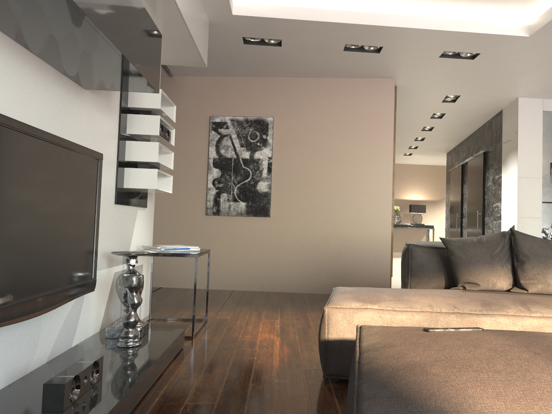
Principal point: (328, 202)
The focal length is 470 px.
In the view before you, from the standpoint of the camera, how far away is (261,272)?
5465 mm

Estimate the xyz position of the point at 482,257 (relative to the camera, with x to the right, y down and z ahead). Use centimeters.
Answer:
(92, 33, 283)

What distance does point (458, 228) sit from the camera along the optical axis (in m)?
9.16

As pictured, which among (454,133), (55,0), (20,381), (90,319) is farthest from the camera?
(454,133)

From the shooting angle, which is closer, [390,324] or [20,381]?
[20,381]

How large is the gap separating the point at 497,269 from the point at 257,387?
4.99ft

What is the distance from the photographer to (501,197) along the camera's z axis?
6.67 metres

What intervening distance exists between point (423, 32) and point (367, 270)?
2.61 metres

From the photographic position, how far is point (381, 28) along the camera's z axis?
4.12m

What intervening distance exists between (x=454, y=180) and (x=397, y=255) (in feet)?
11.8

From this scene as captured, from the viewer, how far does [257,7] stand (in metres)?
3.95

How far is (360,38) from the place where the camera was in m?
4.35

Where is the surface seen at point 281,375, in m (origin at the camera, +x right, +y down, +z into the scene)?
(-0.24, 0.89, 2.44)

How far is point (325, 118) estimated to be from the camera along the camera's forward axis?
5.51 metres

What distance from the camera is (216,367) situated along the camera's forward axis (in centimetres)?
255

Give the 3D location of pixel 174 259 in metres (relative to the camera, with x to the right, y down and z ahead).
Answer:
(-1.79, 0.67, 5.53)

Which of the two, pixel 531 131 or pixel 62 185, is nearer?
pixel 62 185

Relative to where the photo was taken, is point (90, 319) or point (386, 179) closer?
point (90, 319)

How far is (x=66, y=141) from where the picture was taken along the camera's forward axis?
200cm

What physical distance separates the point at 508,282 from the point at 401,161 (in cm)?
977

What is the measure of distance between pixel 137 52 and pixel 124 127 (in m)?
1.11

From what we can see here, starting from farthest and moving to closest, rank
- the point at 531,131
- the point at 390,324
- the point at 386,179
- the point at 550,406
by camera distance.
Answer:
the point at 531,131
the point at 386,179
the point at 390,324
the point at 550,406

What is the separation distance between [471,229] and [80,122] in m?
6.84
